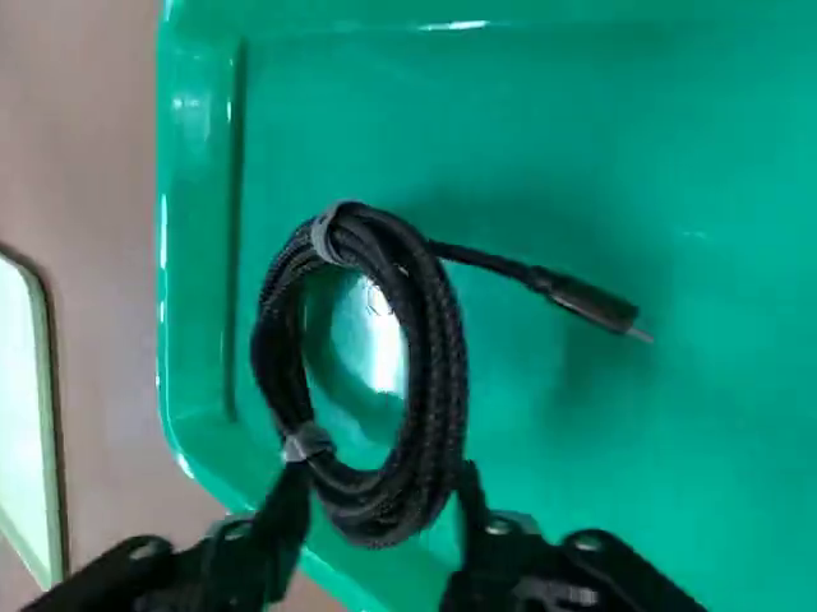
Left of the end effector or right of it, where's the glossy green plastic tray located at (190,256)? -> Confirmed: left.
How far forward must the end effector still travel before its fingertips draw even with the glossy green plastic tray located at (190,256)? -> The glossy green plastic tray located at (190,256): 119 mm.
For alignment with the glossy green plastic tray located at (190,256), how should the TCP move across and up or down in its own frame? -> The in-plane displacement from the gripper axis to the glossy green plastic tray located at (190,256) amounts to 110 mm to the left and 69 mm up.
